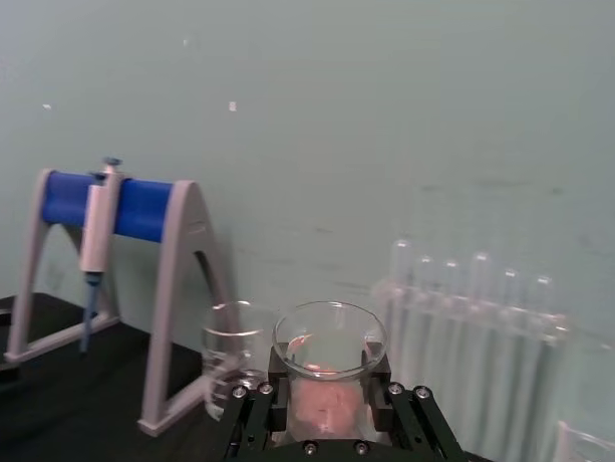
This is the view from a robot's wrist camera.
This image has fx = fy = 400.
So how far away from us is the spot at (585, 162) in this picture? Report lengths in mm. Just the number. 317
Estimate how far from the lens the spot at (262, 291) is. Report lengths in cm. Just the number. 52.1
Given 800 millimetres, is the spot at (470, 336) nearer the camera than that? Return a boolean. true
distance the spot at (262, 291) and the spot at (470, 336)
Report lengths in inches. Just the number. 10.2
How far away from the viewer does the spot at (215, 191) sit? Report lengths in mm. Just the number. 529
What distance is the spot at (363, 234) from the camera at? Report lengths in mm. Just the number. 432
